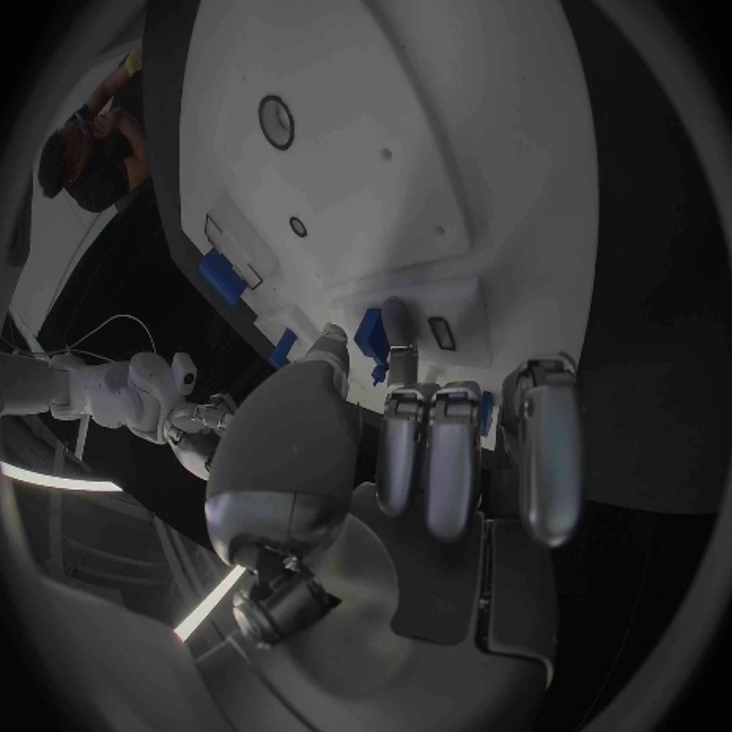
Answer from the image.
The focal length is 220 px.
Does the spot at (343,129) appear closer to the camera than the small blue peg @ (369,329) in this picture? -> yes
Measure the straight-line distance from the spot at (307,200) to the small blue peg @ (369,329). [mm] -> ~69 mm
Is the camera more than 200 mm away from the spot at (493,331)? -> no
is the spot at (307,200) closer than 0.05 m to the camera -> no
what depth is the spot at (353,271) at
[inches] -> ~4.7 in
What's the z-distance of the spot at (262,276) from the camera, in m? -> ~0.162 m
